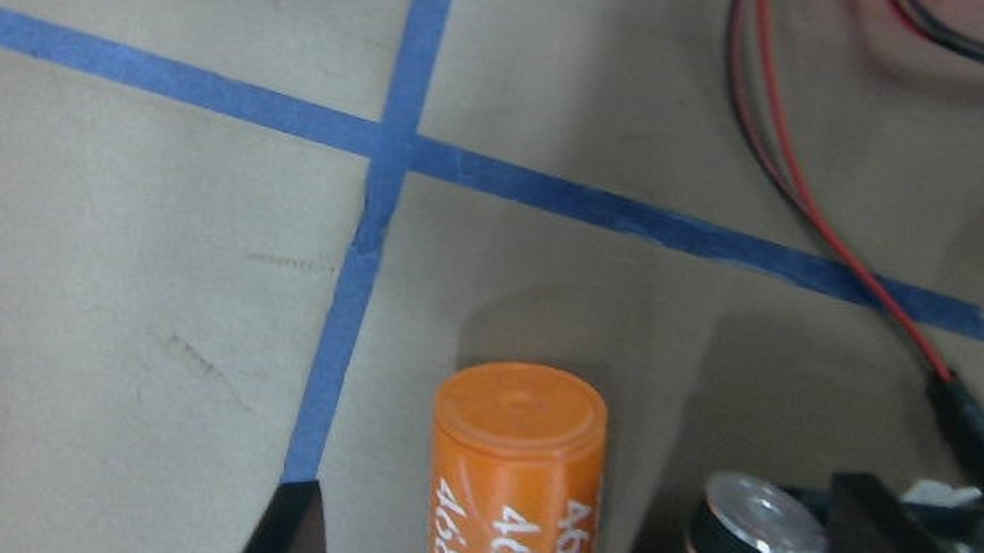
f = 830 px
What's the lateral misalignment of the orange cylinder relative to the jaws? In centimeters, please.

Left by 0.9 centimeters.

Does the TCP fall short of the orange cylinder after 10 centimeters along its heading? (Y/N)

N.

